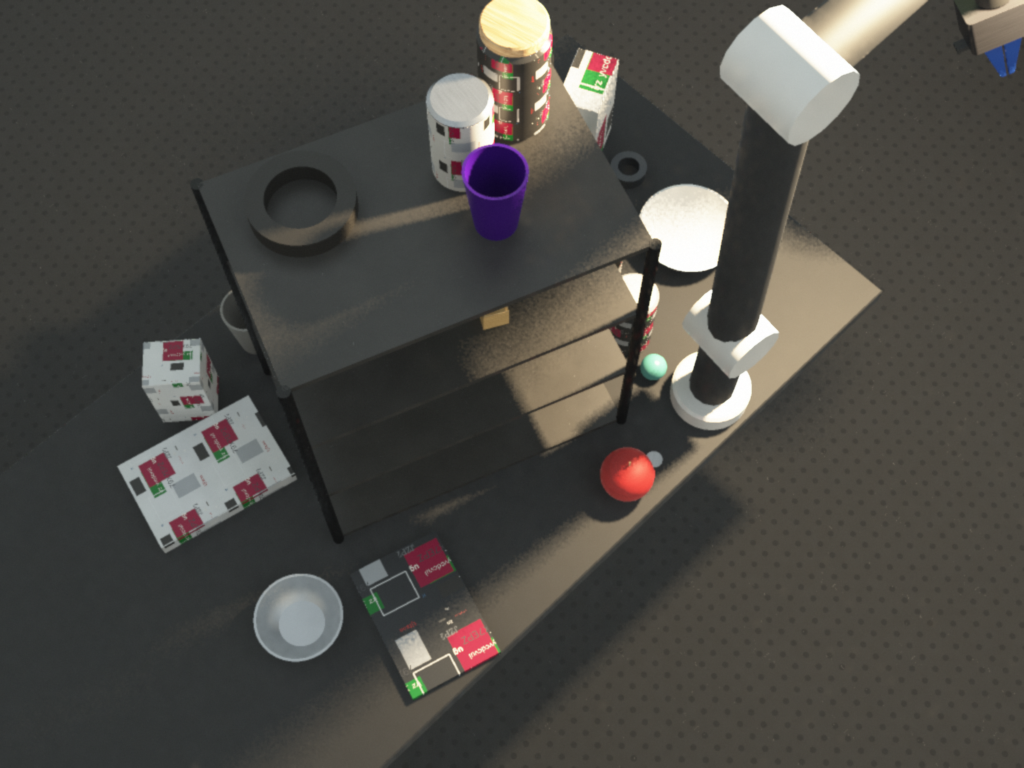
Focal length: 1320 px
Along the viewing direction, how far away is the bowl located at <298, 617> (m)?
It's roughly 1.67 m from the lens.
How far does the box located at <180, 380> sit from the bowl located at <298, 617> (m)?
I'd say 0.34 m.
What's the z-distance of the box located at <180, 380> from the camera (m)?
I'd say 1.68 m.
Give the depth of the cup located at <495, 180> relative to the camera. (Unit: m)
Approximately 1.35 m.
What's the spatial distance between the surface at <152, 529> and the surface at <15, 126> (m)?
That's roughly 1.60 m.
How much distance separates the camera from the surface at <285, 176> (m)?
The surface at <285, 176> sits about 1.39 m away.
